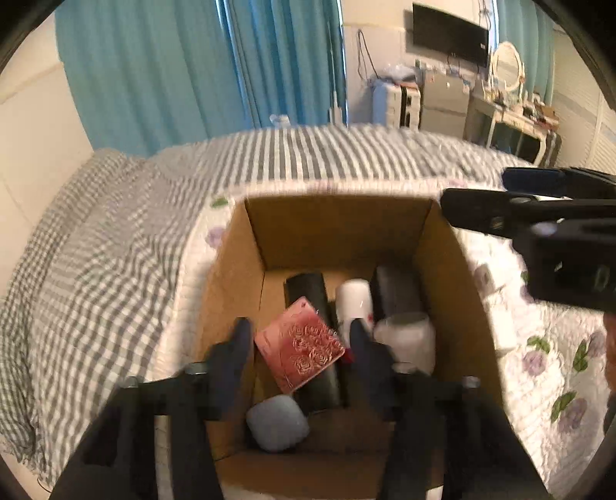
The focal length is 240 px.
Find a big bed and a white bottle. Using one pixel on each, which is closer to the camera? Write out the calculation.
Big bed: pixel (116, 239), depth ≈ 31.6 cm
White bottle: pixel (354, 304), depth ≈ 20.8 cm
Comparison: 20.8 < 31.6
Closer to the camera: white bottle
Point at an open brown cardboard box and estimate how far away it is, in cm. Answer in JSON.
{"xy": [339, 231], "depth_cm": 22.2}
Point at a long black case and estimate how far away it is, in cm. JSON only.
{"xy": [311, 297], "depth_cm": 24.1}
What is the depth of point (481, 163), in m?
0.365
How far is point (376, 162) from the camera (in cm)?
35.0
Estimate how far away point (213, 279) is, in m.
0.156
